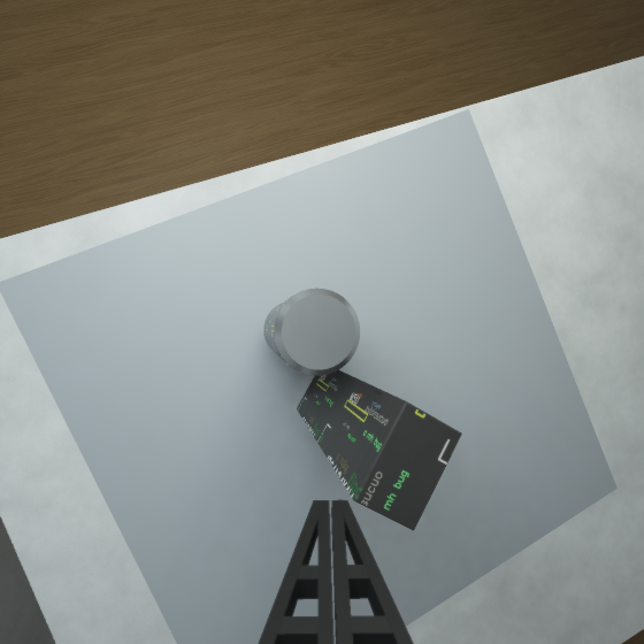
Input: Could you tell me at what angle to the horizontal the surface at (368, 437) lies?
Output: about 90°
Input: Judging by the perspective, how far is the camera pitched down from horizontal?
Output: about 78°
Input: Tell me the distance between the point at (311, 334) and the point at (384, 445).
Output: about 80 millimetres
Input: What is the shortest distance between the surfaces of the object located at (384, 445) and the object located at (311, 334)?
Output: about 16 millimetres
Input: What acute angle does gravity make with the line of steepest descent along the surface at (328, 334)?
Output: about 90°
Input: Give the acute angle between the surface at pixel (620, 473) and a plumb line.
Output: about 90°
